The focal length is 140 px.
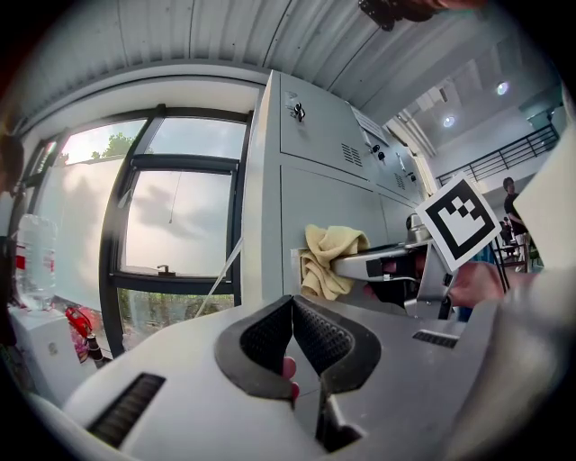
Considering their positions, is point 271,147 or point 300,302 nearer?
point 300,302

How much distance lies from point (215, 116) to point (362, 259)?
5.244 feet

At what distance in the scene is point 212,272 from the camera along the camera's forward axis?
754 millimetres

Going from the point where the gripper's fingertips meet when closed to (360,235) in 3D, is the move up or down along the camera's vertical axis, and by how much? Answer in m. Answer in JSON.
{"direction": "up", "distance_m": 0.046}

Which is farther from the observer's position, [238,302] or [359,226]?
[238,302]

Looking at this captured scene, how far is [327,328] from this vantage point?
6.8cm

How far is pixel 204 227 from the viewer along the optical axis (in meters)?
0.778

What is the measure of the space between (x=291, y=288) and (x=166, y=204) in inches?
38.48

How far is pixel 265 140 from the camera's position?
225mm

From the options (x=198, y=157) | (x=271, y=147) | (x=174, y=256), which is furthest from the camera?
(x=198, y=157)

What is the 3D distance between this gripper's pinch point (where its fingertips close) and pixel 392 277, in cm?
10.2

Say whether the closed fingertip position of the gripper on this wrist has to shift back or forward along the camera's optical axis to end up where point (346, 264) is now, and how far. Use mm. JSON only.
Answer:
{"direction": "forward", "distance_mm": 49}

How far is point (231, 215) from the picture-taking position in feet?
2.709

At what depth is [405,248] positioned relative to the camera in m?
0.107

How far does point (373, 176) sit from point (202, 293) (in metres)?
0.986

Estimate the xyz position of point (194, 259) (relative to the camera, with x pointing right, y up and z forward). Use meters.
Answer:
(-0.574, -0.181, 0.724)

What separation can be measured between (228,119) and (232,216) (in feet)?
3.358

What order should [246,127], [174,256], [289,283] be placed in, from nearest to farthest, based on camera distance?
[289,283], [174,256], [246,127]

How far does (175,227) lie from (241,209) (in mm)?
438

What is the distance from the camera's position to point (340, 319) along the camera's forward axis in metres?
0.068

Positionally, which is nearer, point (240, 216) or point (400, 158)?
point (400, 158)

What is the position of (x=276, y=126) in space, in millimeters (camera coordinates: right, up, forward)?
(-25, 218, 244)

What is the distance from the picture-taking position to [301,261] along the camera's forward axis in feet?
0.662

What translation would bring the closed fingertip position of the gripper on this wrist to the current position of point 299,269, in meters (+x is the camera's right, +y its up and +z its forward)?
(0.007, -0.006, 0.088)

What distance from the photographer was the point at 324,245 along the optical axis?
178 millimetres

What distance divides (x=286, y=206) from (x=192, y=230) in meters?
0.801

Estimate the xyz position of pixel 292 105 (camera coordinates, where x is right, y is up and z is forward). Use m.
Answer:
(0.008, 0.326, 0.282)
